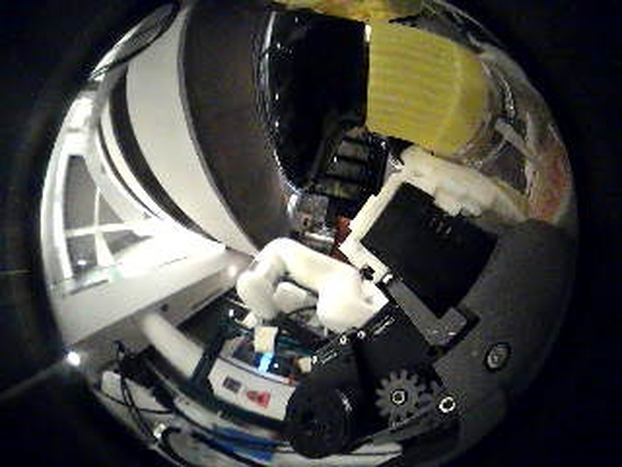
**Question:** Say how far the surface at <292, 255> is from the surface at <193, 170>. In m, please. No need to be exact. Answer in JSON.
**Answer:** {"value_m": 1.7}

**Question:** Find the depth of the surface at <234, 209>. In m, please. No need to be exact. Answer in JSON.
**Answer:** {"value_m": 2.0}

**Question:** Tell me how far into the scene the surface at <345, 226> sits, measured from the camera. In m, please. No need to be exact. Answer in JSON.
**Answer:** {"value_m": 2.9}

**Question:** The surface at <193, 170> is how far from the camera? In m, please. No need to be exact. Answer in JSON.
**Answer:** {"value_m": 1.3}

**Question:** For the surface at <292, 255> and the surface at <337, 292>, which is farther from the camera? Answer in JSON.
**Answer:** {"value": "surface at <292, 255>"}

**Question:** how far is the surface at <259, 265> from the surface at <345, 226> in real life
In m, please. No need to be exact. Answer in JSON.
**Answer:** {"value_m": 2.7}

